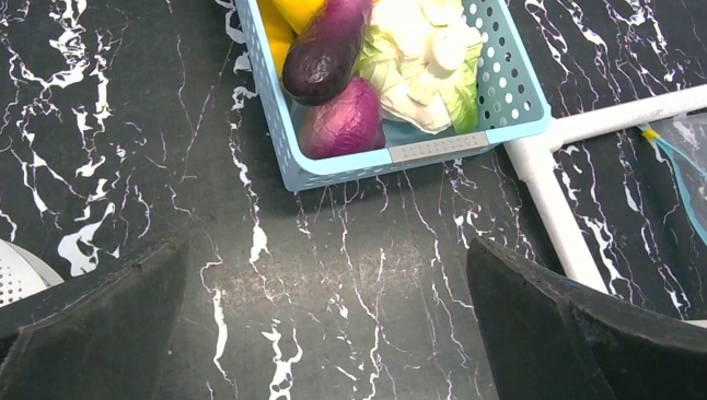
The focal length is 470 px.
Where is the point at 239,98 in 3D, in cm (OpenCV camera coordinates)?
(-9.6, -8.5, 39.0)

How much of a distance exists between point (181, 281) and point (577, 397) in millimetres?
109

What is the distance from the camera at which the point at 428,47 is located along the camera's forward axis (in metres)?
0.356

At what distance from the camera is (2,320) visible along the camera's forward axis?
3.07 inches

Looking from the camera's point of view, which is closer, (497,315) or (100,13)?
(497,315)

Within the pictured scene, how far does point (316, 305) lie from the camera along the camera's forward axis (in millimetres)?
361

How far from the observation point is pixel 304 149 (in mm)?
337

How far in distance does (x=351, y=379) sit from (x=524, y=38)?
1.260 ft

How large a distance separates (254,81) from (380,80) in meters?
0.111

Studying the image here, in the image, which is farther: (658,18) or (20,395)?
(658,18)

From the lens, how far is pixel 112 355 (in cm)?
9.8

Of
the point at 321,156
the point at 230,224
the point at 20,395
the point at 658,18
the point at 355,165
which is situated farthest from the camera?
the point at 658,18

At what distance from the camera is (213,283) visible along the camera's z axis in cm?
34.4

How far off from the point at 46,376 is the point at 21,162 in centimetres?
32.0

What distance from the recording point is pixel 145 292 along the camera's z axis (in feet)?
0.377

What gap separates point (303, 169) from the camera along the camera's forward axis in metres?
0.317

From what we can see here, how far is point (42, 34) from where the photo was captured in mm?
357

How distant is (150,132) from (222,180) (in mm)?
67

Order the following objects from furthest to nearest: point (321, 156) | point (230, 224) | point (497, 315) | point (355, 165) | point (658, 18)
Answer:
point (658, 18), point (230, 224), point (321, 156), point (355, 165), point (497, 315)

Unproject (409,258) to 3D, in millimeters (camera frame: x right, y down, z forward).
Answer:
(46, 48, 394)

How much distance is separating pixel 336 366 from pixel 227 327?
0.086 metres

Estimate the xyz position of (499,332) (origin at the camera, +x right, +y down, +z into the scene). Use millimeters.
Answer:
(38, 35, 126)

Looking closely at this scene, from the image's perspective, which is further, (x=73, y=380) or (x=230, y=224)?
(x=230, y=224)
